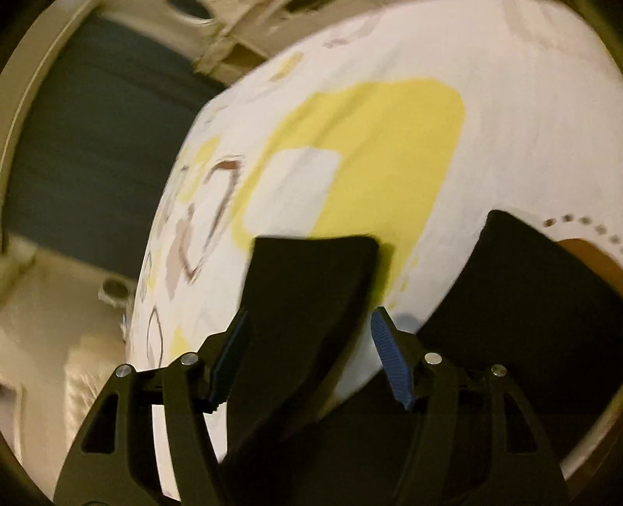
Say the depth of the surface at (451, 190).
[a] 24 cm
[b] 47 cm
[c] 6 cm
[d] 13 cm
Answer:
d
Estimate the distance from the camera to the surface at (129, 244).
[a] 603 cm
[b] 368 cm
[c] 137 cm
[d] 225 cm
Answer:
d
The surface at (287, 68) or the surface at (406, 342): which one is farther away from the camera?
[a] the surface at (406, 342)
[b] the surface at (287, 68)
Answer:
b
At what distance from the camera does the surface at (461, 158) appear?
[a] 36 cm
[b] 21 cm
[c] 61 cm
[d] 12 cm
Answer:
d
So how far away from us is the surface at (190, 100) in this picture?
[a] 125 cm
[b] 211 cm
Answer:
b
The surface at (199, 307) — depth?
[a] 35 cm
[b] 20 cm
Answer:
a
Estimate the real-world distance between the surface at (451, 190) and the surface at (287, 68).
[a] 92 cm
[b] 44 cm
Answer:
b
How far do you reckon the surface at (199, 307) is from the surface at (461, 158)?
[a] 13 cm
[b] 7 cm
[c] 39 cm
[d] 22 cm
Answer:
c
